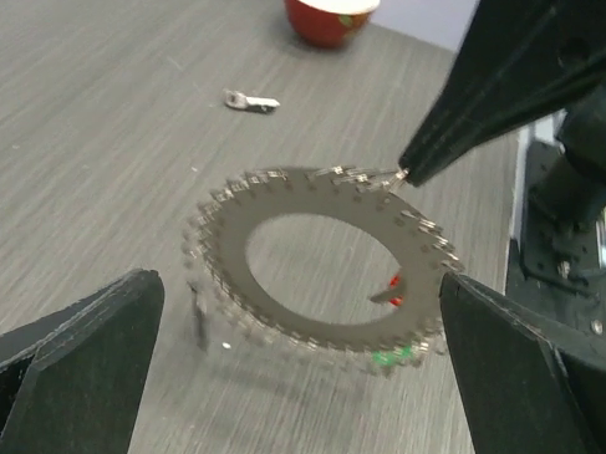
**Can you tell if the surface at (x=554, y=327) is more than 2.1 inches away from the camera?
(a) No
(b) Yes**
b

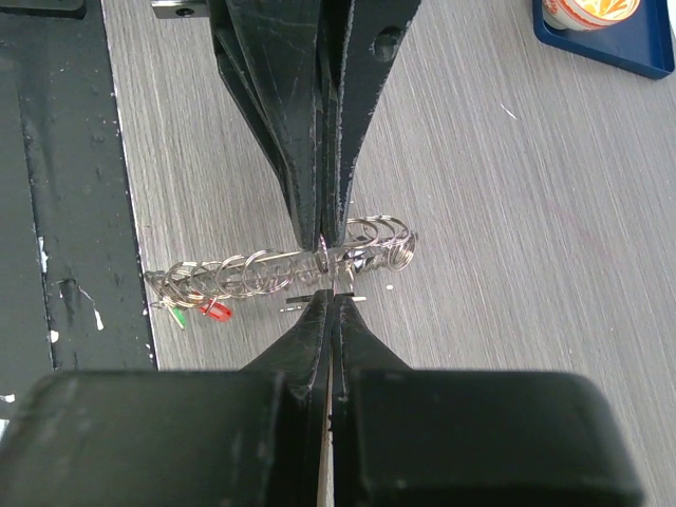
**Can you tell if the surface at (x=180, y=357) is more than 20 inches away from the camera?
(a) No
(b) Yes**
a

